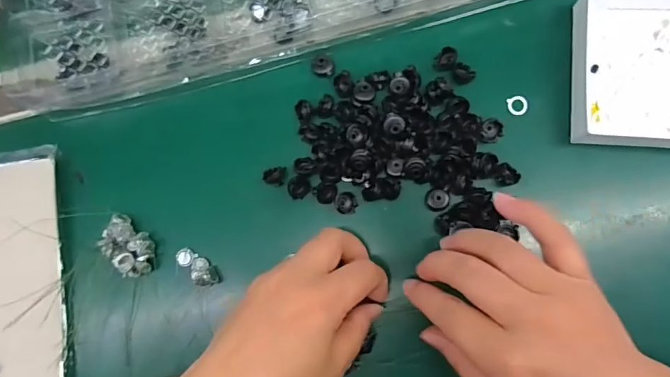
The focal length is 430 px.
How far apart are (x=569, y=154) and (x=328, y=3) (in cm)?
19.5

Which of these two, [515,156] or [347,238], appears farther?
[515,156]

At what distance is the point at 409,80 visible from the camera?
299 millimetres

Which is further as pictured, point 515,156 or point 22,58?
point 22,58

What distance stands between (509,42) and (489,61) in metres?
0.019

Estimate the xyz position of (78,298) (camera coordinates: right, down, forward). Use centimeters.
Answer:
(-18.7, 8.1, 31.9)

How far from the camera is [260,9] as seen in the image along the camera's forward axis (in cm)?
31.5

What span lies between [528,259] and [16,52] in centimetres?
36.8

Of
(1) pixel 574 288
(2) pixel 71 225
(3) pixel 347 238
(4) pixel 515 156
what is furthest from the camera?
(2) pixel 71 225

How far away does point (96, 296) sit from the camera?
32.0cm

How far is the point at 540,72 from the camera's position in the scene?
0.295 meters

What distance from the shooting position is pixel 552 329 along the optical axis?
19.0 cm

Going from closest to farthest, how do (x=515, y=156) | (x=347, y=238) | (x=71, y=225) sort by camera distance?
(x=347, y=238)
(x=515, y=156)
(x=71, y=225)

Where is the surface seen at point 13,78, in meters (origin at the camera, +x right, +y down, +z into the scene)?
(-0.231, -0.079, 0.322)

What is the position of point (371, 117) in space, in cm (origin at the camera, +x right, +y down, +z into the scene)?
(2.6, -4.8, 29.5)

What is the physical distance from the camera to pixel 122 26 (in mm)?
320

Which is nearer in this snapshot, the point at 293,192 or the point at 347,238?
the point at 347,238

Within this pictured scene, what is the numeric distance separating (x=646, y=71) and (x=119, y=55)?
0.364 m

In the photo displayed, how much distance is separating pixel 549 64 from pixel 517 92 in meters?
0.028

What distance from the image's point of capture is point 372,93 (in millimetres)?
299

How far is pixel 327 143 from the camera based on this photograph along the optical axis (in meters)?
0.297

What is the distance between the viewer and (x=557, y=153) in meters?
0.288

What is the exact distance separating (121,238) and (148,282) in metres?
0.037
